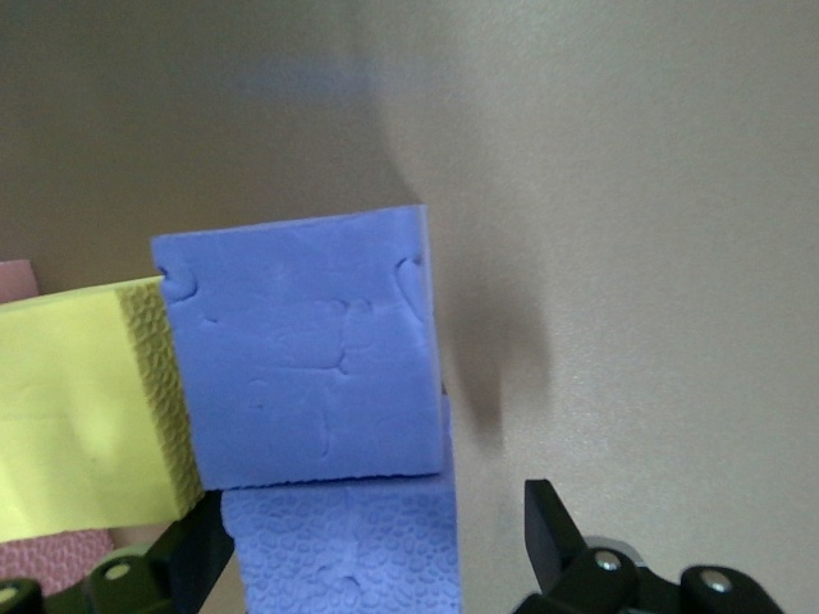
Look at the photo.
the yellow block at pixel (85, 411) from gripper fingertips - 4 inches
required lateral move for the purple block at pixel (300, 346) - left
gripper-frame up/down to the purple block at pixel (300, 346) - up by 2 inches
